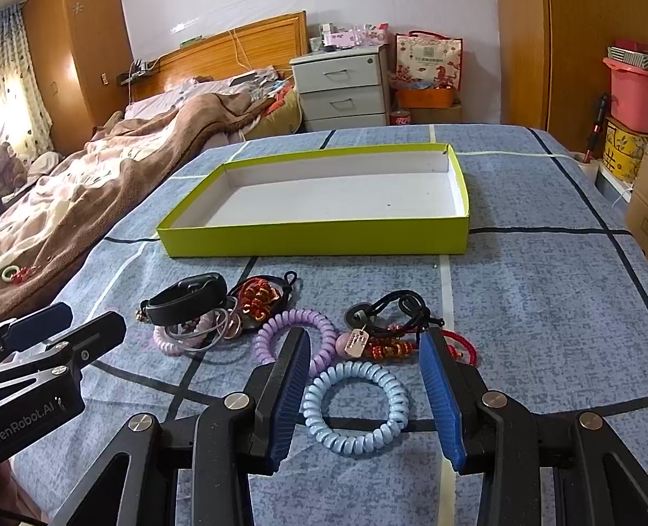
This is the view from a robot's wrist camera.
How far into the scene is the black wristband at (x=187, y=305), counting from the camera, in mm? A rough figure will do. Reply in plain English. Maybe 209 mm.
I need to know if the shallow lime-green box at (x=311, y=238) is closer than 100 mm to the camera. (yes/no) no
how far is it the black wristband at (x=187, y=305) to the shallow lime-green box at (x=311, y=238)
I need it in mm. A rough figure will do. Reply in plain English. About 105 mm, straight-line.
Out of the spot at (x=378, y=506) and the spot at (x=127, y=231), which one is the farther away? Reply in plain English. The spot at (x=127, y=231) sits farther back.
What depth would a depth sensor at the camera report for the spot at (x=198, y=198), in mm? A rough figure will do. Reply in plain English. Estimated at 356 mm.
